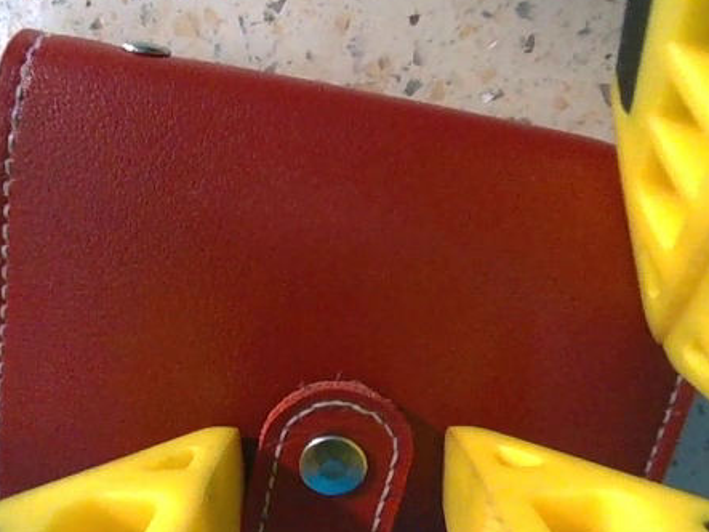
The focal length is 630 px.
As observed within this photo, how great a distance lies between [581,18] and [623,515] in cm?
6.9

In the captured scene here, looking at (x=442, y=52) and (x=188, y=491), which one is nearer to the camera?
(x=188, y=491)

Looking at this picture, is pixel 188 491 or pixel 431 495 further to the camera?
pixel 431 495

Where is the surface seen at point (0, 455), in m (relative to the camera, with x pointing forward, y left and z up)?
(0.091, 0.052, -0.028)

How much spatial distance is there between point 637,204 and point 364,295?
0.036 m

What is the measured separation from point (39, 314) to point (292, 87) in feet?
0.151

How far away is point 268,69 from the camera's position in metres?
0.094

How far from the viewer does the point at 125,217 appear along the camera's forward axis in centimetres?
8.1

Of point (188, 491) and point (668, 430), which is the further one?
point (668, 430)

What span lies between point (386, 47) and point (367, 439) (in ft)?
0.189

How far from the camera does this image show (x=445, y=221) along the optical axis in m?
0.084

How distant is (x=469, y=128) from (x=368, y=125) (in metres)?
0.014

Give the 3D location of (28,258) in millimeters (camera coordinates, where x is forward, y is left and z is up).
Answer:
(82, 43, 1)

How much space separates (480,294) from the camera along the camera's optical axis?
0.285ft

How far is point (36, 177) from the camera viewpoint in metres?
0.078

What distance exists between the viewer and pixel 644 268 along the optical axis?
8.2 centimetres

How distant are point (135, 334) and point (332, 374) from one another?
0.091ft

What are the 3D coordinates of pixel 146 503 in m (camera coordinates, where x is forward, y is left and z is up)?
(0.071, 0.023, -0.026)

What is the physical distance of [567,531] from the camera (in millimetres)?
74

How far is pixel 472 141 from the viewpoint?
0.271ft

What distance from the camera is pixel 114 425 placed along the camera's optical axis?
0.090 meters
